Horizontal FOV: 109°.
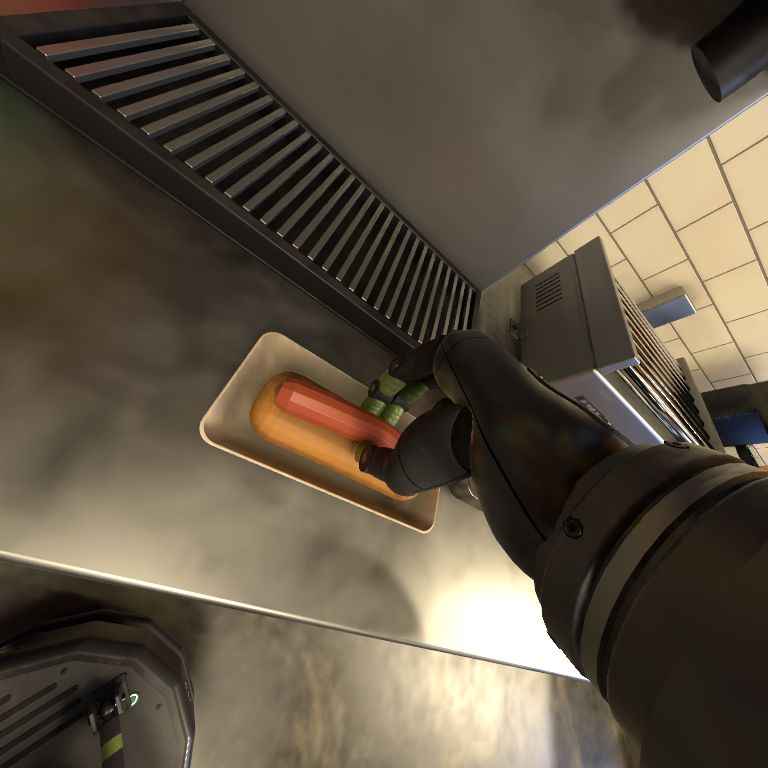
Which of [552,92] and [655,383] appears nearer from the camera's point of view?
[552,92]

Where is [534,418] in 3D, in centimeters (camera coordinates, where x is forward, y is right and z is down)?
(7.6, 4.2, 1.0)

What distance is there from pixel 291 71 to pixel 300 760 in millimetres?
1516

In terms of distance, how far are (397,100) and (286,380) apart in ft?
1.009

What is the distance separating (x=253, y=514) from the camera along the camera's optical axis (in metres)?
0.183

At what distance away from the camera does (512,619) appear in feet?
0.924

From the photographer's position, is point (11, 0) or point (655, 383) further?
point (655, 383)

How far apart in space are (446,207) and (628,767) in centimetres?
300.1

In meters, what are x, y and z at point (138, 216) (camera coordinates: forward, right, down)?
(0.202, -0.182, -0.124)

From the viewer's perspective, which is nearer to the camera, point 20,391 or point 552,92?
point 20,391

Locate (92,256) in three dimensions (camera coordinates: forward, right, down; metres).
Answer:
(0.179, -0.191, -0.083)

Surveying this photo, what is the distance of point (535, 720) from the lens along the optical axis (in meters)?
1.304

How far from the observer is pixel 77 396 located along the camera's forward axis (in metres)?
0.154

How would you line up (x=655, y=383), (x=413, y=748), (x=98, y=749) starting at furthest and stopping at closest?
1. (x=413, y=748)
2. (x=98, y=749)
3. (x=655, y=383)

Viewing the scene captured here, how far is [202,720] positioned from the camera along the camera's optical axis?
717 millimetres

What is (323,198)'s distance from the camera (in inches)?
12.53

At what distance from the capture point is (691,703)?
0.035 m

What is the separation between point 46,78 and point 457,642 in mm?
507

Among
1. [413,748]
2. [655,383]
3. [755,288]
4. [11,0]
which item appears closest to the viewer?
[11,0]

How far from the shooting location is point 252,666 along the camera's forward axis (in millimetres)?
805

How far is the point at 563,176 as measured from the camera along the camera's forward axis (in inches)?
11.18

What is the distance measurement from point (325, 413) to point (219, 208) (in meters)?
0.187

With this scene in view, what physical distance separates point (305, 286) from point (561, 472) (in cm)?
25.0
